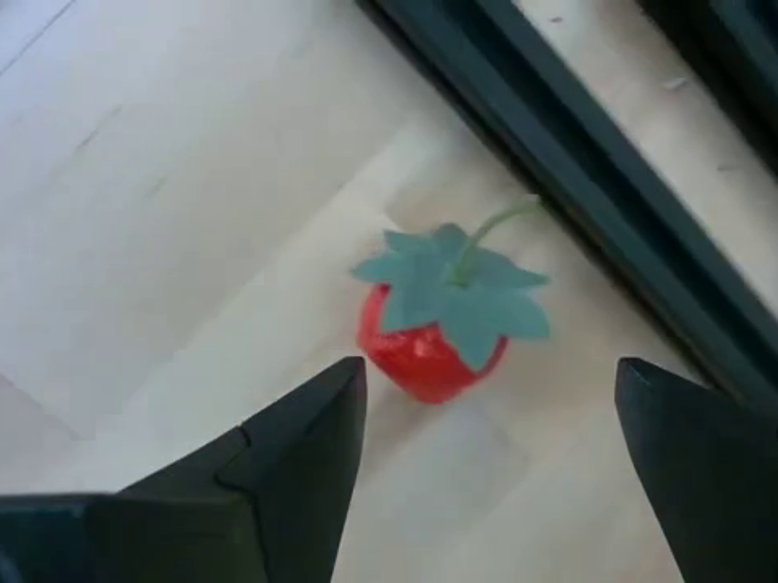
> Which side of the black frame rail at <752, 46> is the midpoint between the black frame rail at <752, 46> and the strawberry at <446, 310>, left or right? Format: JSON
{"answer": "left"}
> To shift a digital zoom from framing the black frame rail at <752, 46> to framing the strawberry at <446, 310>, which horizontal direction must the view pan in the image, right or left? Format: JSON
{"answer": "left"}
